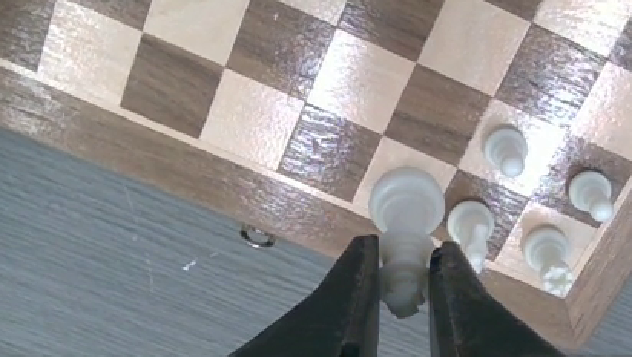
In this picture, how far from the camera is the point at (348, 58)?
Depth: 23.5 centimetres.
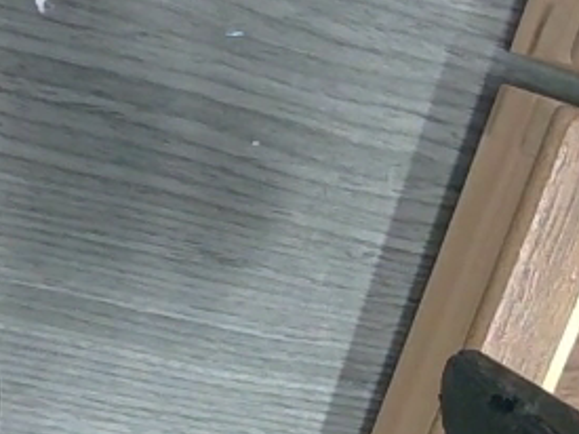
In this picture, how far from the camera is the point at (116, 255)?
Depth: 18.1 centimetres.
